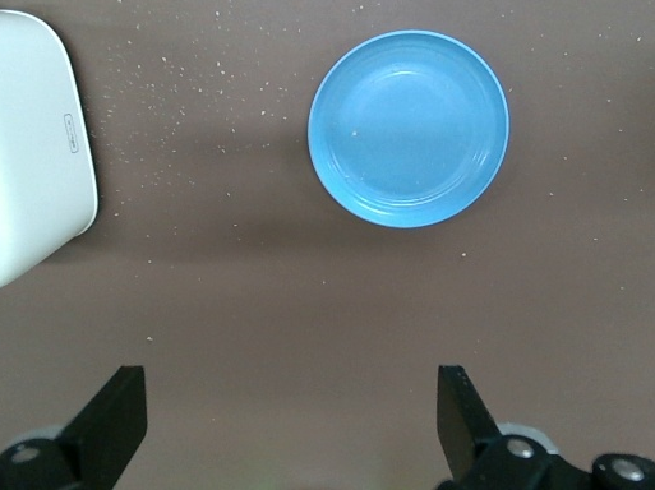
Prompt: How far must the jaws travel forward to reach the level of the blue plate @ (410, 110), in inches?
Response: 13.6 in

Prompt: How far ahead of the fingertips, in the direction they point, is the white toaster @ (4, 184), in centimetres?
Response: 21.6 cm

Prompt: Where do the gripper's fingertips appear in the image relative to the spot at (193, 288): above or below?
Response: below

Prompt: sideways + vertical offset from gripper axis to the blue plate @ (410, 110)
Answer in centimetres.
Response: right 9.6 cm / up 11.2 cm

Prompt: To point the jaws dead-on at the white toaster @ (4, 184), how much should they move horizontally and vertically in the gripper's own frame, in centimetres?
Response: left 23.5 cm / up 4.7 cm

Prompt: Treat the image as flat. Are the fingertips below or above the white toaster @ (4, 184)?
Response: below

